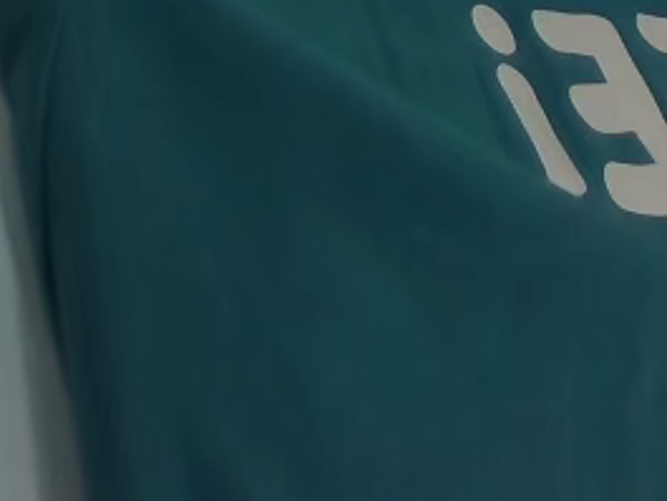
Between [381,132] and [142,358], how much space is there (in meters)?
0.068

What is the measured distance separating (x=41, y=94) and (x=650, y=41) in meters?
0.187

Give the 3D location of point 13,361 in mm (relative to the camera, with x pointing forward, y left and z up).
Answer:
(224, 47, -17)

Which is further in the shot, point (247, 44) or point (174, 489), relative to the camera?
point (247, 44)

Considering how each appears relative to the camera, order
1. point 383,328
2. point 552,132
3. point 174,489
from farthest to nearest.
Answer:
point 552,132
point 383,328
point 174,489

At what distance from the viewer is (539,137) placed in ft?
1.093

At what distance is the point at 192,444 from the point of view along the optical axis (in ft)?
0.727

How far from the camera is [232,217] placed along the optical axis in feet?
0.803

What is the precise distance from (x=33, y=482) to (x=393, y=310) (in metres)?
0.068

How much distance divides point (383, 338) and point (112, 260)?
0.048 meters

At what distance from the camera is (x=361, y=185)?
261 millimetres

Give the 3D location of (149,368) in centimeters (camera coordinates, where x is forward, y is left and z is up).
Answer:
(22.4, 2.7, -1.7)

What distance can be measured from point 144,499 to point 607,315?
10.3 centimetres

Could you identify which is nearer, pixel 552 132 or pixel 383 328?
pixel 383 328

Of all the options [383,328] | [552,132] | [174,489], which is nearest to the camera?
[174,489]

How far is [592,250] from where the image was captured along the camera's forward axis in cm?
28.6

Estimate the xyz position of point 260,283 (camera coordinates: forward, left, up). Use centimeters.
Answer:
(24.2, 1.1, -0.5)

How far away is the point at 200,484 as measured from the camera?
0.719 feet

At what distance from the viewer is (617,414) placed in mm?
275

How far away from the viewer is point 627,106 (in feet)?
1.182

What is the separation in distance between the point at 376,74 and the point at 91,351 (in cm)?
10.6

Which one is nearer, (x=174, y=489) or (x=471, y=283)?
(x=174, y=489)

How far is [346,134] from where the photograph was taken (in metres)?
0.264
